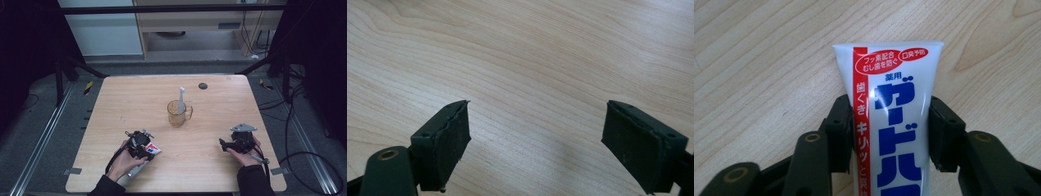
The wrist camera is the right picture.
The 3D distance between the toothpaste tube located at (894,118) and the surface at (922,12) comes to 7.5 centimetres.
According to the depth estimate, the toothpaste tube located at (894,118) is 8.8 centimetres from the camera.
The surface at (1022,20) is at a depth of 11.9 centimetres.
